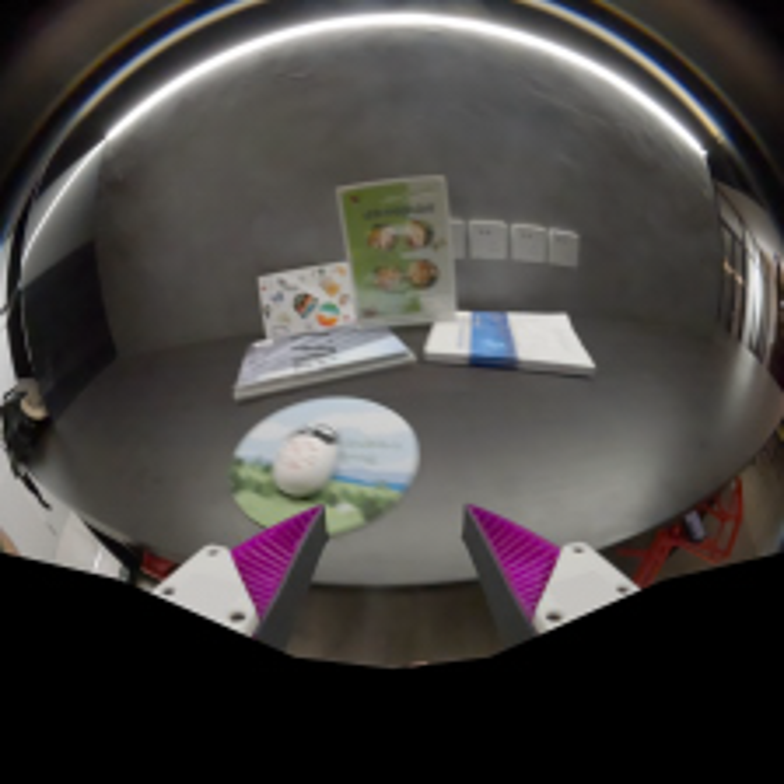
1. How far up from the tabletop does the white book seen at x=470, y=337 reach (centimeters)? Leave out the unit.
3.1
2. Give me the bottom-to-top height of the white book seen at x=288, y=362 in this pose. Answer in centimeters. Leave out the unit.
2.4
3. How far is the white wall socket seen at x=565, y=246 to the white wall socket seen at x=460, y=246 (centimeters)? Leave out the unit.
27.7
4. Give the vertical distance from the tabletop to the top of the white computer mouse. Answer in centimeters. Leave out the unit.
4.1
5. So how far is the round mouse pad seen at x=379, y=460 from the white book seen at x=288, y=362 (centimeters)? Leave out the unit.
29.9
